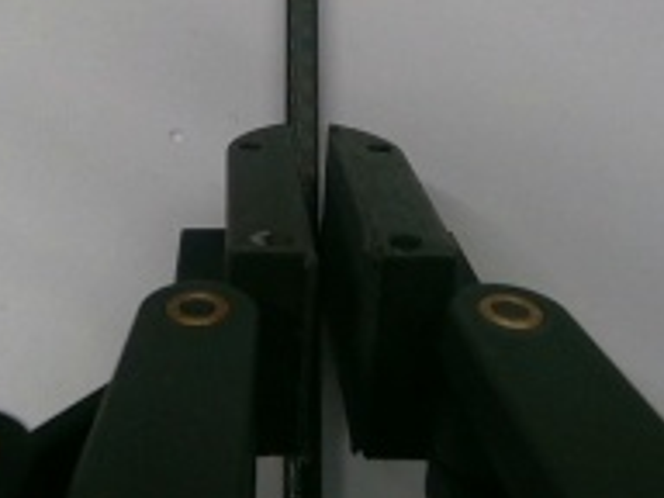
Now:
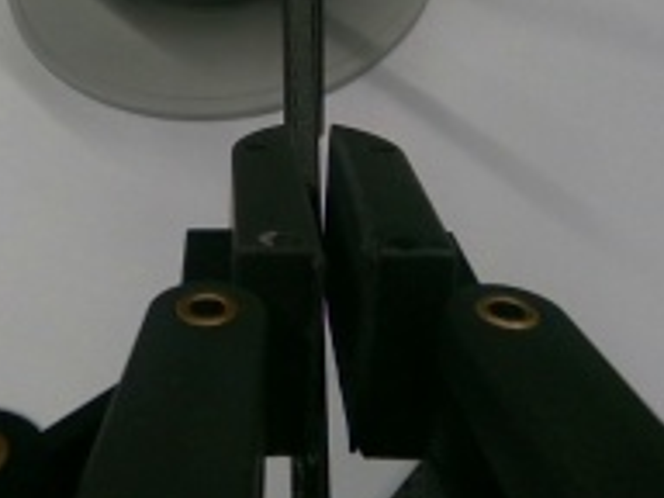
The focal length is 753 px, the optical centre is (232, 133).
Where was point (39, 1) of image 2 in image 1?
out of view
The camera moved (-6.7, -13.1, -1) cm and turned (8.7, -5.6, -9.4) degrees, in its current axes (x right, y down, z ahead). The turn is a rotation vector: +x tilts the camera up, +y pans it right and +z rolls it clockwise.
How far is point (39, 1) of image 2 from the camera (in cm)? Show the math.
In image 1: out of view, so can't triangulate
Depth by eye ≈ 26.9 cm
